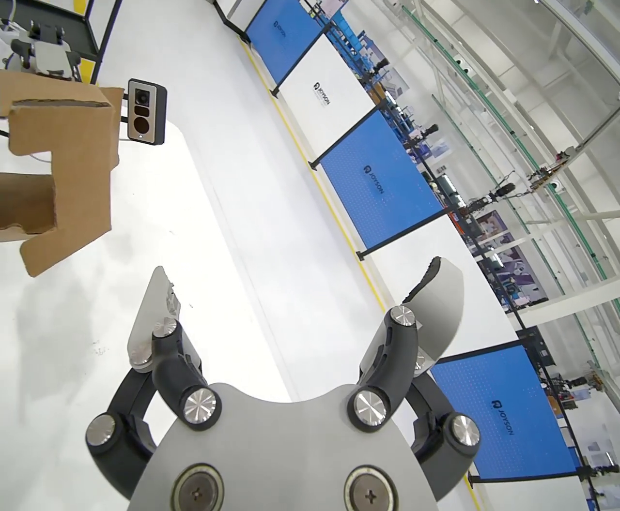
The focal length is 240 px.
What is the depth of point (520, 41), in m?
3.230
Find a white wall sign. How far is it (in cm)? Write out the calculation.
Position in the image: (323, 95)
Opposite edges: (293, 114), (351, 72)
Apparent size = sqrt((351 - 293)^2 + (114 - 72)^2) = 72 px
Real size ≈ 80.9 cm
Distance = focal length * real size / apparent size = 240 * 80.9 / 72 = 269.7 cm
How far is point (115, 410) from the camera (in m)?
0.072
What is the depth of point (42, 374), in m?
0.292
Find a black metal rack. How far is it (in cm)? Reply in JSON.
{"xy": [78, 31], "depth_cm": 109.4}
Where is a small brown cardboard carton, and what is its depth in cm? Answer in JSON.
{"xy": [61, 212], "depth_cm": 12.6}
